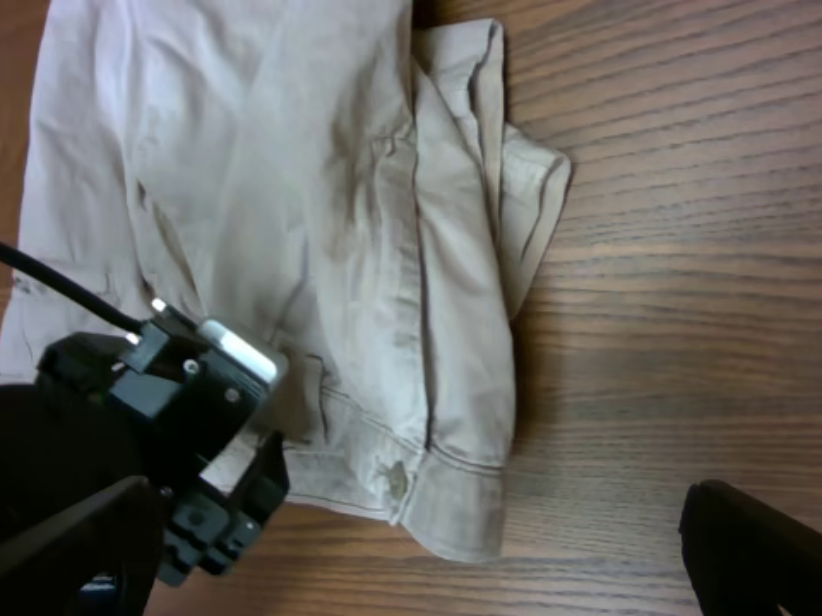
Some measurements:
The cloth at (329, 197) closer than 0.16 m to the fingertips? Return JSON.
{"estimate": false}
